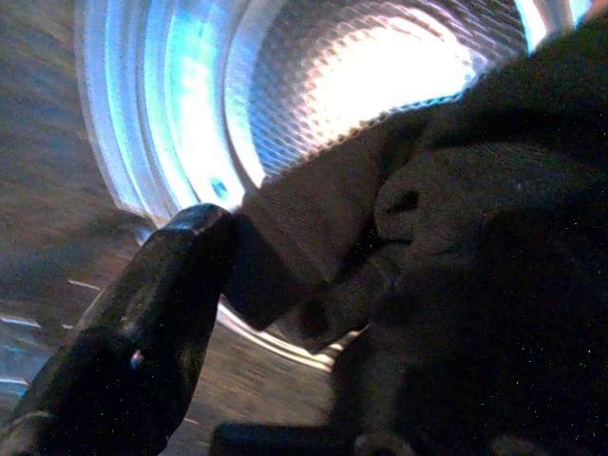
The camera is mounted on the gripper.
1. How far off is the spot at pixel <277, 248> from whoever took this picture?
~98 millimetres.
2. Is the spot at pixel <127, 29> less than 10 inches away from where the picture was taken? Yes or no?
No.
